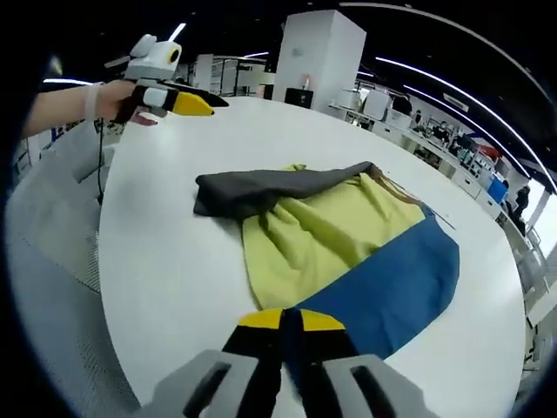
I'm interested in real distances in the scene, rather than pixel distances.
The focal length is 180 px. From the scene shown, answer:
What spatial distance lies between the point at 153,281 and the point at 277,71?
3.375m

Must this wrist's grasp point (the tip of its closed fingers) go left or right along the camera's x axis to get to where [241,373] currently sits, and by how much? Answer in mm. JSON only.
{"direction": "left", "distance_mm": 28}

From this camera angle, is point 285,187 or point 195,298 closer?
point 195,298

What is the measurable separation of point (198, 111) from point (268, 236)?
5.98 inches

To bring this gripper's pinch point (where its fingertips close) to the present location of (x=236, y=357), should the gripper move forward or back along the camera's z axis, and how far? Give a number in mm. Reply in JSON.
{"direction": "back", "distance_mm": 71}

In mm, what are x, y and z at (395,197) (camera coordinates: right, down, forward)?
(217, -52, 322)

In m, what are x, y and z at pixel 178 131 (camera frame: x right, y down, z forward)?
(-0.349, -0.296, 0.461)

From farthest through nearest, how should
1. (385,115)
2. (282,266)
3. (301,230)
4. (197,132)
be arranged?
1. (385,115)
2. (197,132)
3. (301,230)
4. (282,266)

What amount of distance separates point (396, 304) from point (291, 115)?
2.958 feet

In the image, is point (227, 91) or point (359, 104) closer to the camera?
point (359, 104)

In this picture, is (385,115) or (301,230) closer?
(301,230)

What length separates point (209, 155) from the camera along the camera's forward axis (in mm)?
339

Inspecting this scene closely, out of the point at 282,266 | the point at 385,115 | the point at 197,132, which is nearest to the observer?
the point at 282,266

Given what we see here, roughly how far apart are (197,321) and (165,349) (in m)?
0.040

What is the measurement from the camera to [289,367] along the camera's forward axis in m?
0.105

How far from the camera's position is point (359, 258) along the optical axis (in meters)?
0.182

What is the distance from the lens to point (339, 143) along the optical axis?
1.788ft

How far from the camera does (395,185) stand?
0.381 m

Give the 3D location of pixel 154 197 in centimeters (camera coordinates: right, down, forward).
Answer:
(-19.9, -3.9, 22.2)

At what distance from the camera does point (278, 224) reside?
0.202 meters

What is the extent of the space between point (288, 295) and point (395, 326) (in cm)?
10.6

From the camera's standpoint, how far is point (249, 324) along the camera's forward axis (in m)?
0.087

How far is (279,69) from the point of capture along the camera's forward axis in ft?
7.387

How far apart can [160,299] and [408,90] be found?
277.87 inches

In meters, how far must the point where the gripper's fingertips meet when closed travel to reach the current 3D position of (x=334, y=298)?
0.033

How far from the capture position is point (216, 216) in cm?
21.2

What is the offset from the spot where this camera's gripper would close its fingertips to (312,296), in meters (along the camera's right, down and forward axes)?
(0.010, 0.006, 0.017)
